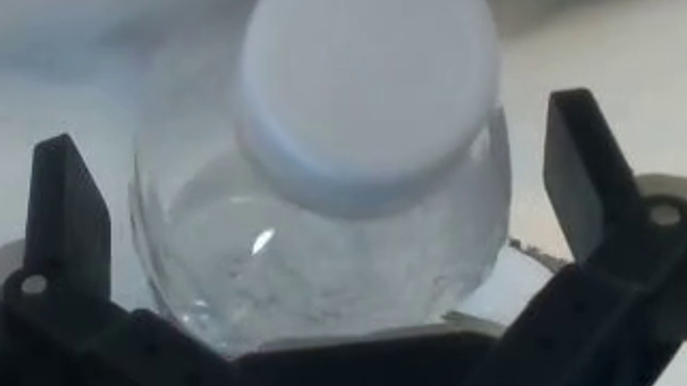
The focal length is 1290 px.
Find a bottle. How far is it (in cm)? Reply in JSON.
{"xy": [278, 129], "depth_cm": 16.2}
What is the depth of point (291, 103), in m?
0.16
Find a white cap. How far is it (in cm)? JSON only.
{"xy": [368, 75], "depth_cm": 15.7}
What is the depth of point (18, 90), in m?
0.26
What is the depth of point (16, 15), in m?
0.22
